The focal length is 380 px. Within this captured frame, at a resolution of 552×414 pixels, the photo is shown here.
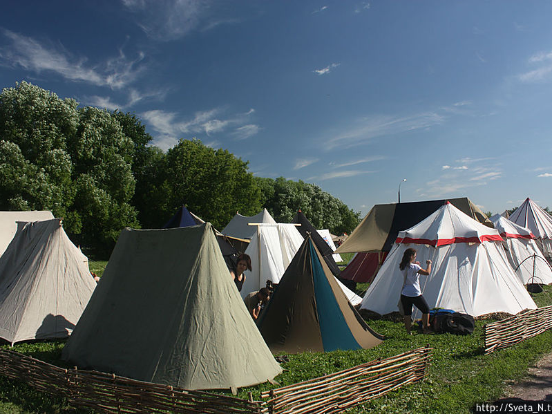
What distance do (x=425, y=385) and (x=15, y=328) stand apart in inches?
286

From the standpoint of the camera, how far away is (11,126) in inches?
936

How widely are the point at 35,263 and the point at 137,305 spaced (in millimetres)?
3826

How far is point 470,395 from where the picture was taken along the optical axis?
465 centimetres

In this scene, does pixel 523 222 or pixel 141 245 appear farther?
pixel 523 222

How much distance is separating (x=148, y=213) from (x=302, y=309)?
29.8 m

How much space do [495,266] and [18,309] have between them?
10536 mm

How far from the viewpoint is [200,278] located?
16.9ft

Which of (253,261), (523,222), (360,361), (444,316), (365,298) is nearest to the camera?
(360,361)

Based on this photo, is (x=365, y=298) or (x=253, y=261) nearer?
(x=365, y=298)

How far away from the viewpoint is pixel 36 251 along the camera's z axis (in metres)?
8.11

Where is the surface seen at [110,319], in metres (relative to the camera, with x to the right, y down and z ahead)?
(-2.46, 1.68, 5.67)

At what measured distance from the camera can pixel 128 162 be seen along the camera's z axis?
30960 millimetres

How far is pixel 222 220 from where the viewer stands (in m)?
34.6

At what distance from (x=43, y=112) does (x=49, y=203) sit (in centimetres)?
610

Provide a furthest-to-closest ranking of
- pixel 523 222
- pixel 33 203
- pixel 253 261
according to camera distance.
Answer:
1. pixel 33 203
2. pixel 523 222
3. pixel 253 261

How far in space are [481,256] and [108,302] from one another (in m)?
8.33

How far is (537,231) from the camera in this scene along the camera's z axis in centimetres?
1922

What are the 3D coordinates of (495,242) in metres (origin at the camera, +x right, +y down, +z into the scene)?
(6.19, 1.02, 10.45)

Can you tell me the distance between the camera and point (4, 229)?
13947mm

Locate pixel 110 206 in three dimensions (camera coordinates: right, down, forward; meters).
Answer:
(-12.38, -0.05, 28.48)

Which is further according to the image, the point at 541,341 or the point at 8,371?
the point at 541,341

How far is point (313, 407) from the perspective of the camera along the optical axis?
4.05 meters
